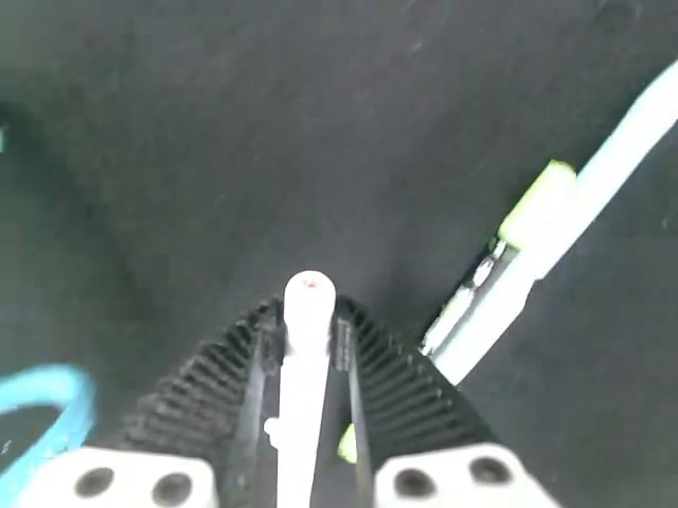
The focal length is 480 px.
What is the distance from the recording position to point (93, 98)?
147 mm

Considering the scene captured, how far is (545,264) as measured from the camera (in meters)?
0.154

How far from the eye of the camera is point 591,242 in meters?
0.157

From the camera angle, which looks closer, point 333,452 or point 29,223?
point 29,223

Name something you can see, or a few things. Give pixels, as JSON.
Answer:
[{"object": "white pen", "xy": [302, 402]}]

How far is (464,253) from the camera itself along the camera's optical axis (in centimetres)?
16.2

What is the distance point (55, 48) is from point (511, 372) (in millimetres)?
188

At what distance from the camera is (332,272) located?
0.170m

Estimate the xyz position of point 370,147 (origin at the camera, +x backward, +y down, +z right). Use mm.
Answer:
(-148, -31, 12)

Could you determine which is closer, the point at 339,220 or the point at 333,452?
the point at 339,220

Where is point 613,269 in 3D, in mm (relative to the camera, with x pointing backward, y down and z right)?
(-161, 7, 94)

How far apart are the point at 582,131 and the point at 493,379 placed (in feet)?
0.318

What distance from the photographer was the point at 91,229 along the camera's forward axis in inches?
6.62

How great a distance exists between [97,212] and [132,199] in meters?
0.014

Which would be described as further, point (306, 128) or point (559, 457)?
point (559, 457)

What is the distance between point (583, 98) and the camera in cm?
13.6

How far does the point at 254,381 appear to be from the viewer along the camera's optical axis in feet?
0.339

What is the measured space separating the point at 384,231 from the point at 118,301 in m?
0.103
